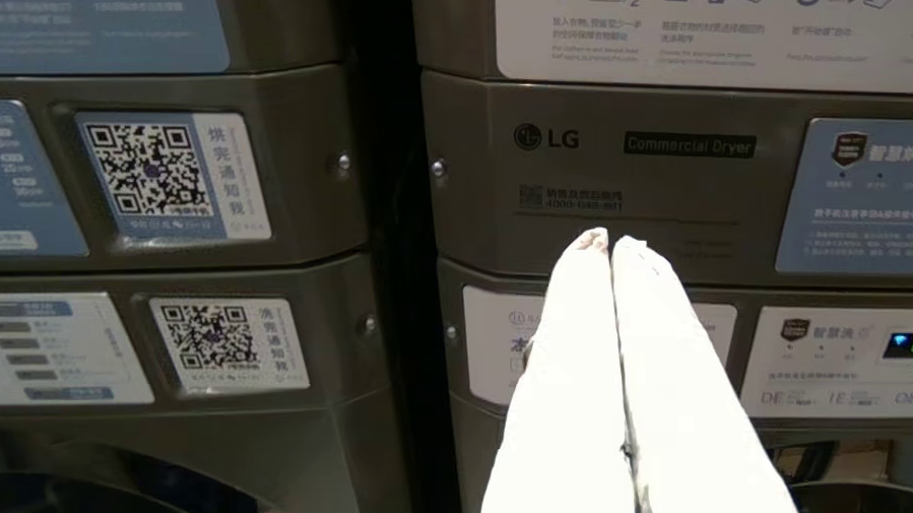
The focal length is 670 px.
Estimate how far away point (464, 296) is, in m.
0.479
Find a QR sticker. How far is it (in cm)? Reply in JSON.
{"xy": [148, 155], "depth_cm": 40.6}
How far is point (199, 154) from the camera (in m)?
0.407
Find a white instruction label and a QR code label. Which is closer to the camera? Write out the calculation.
White instruction label: pixel (772, 8), depth: about 34.7 cm
QR code label: pixel (230, 336), depth: about 48.9 cm
Depths: 34.7 < 48.9
Answer: white instruction label
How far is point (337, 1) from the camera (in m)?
0.389
